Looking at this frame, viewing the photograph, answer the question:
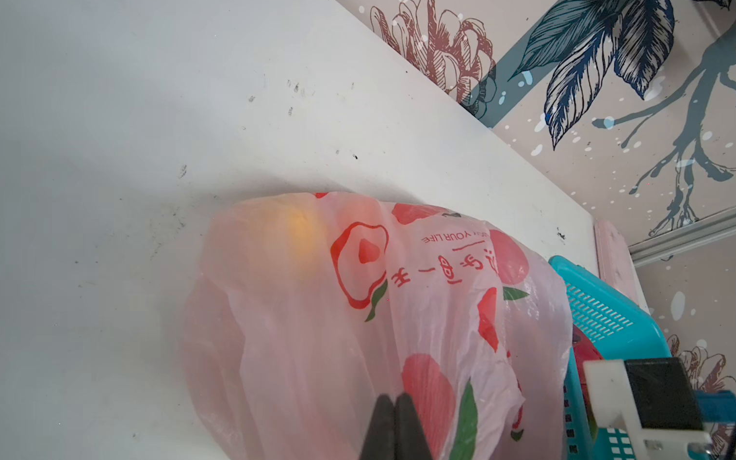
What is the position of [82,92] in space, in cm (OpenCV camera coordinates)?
(-21.1, -9.6, 25.7)

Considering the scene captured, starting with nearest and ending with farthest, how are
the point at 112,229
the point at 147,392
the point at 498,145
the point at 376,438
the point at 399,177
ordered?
the point at 376,438, the point at 147,392, the point at 112,229, the point at 399,177, the point at 498,145

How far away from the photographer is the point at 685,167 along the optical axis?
0.635m

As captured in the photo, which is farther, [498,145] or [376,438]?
[498,145]

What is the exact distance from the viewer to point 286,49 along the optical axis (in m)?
0.396

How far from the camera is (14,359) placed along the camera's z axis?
18.8cm

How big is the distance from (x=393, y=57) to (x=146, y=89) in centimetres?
36.8

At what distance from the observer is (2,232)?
0.205m

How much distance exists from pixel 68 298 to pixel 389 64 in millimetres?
469

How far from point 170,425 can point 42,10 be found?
30.1cm

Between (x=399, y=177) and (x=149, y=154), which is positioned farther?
(x=399, y=177)

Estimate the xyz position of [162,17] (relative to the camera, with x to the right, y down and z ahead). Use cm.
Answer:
(-19.3, -18.8, 32.1)

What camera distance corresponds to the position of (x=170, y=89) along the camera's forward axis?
0.296 meters

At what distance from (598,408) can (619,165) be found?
0.678 meters

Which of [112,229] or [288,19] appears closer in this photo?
[112,229]

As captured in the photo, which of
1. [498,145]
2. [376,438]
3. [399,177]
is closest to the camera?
[376,438]

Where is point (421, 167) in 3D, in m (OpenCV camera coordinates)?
(0.077, -0.083, 0.454)

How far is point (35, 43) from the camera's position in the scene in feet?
0.832

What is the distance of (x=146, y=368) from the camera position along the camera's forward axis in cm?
21.3

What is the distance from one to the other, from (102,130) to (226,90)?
0.110m

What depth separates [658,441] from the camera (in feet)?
0.501

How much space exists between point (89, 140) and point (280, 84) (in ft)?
0.602

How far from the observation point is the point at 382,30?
53.8 cm
